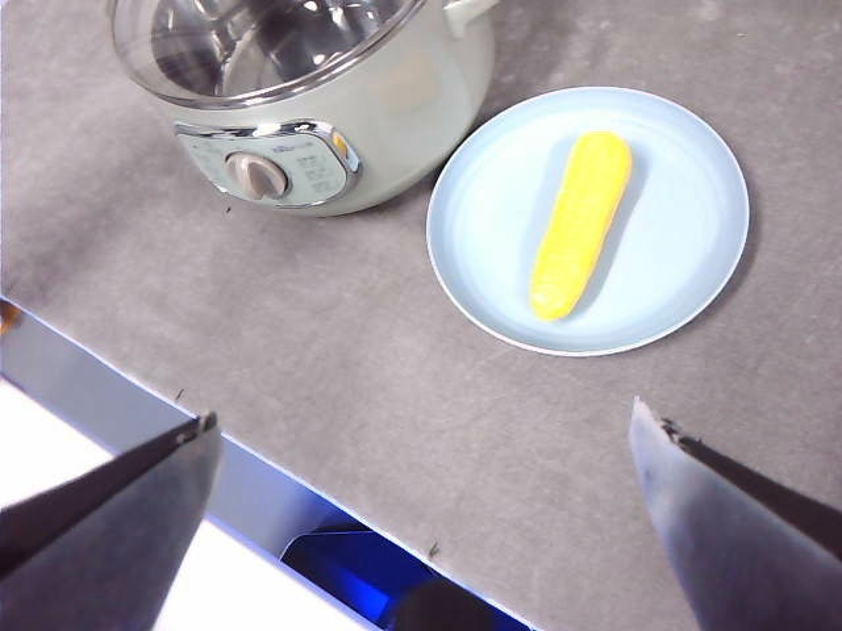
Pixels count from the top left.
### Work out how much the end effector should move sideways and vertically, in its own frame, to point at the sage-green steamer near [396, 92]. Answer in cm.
Left 2.0 centimeters, up 6.7 centimeters

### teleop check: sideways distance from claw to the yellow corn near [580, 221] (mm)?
Right 92 millimeters

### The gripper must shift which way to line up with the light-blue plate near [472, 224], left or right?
Right

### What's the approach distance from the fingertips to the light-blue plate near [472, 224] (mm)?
300 millimeters

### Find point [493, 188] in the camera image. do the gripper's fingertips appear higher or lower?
Lower

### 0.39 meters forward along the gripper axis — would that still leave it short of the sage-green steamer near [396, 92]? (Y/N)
N

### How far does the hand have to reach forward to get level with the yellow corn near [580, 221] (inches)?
9.6 inches

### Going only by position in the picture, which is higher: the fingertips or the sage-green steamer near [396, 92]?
The sage-green steamer near [396, 92]

